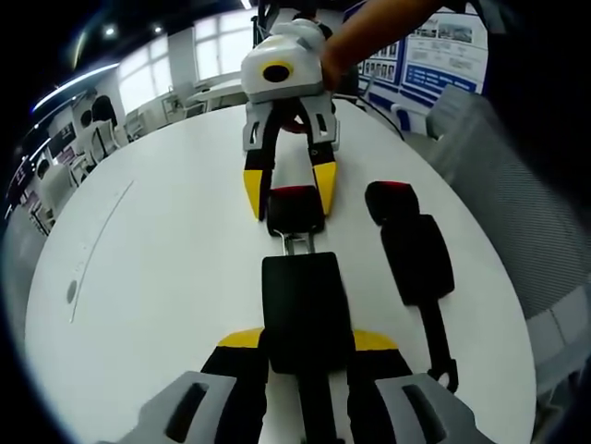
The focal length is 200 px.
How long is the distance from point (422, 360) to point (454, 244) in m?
0.13

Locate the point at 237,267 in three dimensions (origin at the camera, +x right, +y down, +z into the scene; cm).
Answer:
(-5.7, 2.6, 15.9)

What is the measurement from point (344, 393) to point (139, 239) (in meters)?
0.27

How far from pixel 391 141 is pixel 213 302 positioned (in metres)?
0.39

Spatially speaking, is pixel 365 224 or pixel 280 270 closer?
pixel 280 270

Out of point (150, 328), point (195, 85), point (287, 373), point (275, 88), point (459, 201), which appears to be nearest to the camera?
point (287, 373)

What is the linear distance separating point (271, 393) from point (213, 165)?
0.30 m

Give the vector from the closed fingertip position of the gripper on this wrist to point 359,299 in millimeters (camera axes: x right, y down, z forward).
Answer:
(39, -11, 25)

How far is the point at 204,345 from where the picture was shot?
0.380 feet

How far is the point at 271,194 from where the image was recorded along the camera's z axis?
182 millimetres

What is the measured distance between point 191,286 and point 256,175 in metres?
0.12

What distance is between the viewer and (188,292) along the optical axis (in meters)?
0.14

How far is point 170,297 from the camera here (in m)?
0.14

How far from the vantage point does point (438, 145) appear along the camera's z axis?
0.886ft

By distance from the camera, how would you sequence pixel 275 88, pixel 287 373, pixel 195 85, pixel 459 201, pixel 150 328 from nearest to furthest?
pixel 287 373, pixel 150 328, pixel 275 88, pixel 459 201, pixel 195 85

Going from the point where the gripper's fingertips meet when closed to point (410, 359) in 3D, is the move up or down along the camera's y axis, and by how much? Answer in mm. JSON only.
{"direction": "down", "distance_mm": 31}

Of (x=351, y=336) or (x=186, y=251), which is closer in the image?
(x=351, y=336)

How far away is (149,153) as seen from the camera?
0.36 m

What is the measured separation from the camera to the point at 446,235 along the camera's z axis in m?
0.18

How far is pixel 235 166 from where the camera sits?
0.864 feet

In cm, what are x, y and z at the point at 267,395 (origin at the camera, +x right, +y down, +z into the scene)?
(-2.5, 10.4, 9.6)

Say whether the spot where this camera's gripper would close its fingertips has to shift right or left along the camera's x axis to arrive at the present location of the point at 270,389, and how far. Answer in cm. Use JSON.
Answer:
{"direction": "left", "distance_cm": 2.7}

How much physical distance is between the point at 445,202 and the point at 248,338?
0.28 meters

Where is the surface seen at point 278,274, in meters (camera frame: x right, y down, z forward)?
(-0.017, 0.023, 0.122)

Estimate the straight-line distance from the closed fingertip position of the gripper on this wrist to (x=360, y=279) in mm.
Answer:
60

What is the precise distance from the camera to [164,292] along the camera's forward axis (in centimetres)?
14.0

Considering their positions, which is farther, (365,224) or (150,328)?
(365,224)
